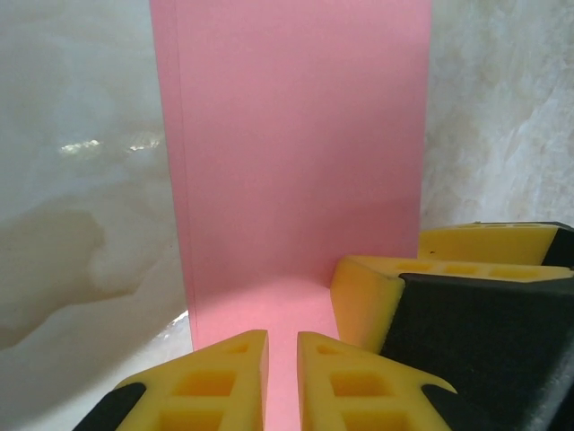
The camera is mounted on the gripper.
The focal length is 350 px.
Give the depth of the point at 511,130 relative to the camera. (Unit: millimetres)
Seen from the camera, the point at 511,130 lies at a depth of 228 mm.
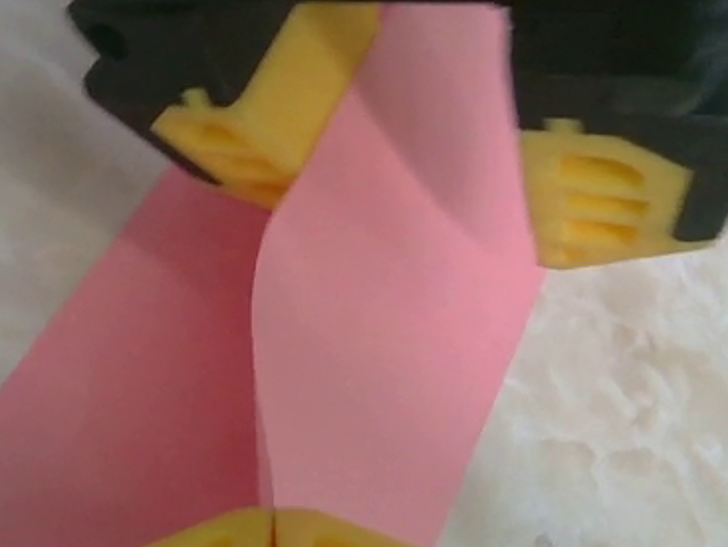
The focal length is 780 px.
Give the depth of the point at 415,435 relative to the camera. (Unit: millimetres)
Seen from the camera, the point at 415,435 lies at a depth of 185 mm.
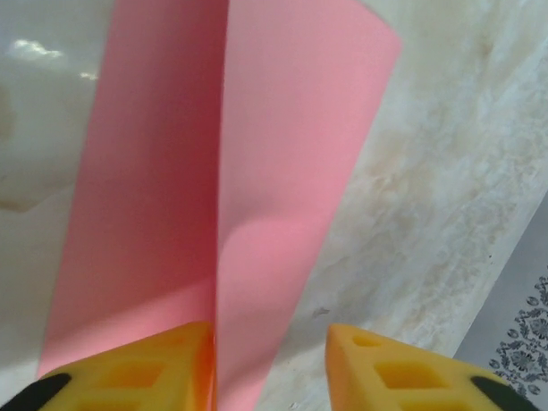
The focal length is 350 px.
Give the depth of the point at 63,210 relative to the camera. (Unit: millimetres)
Seen from the camera, the point at 63,210 lies at a depth of 74 mm.
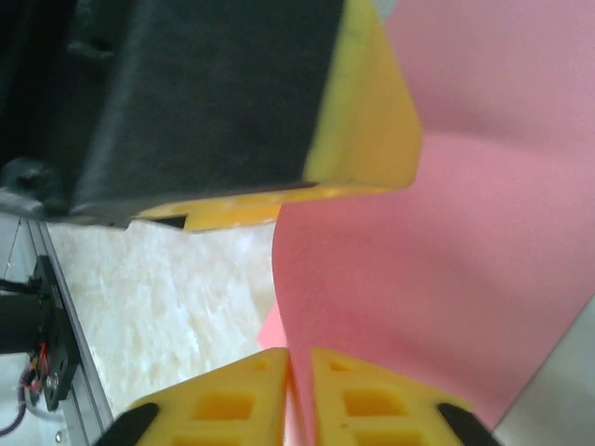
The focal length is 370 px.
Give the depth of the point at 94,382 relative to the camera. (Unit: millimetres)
Seen from the camera, the point at 94,382 lies at a depth of 302 mm.
